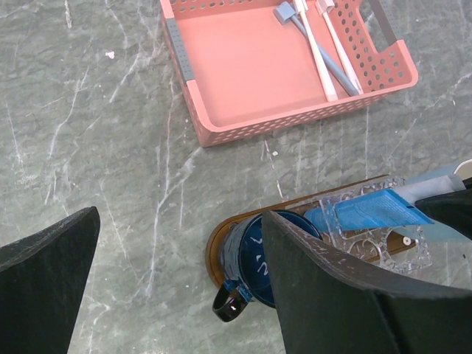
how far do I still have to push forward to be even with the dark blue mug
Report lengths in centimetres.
2.1 cm
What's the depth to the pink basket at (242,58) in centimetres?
45.8 cm
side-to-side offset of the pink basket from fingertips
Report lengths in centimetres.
right by 7.4 cm
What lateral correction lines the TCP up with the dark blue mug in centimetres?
right by 5.3 cm
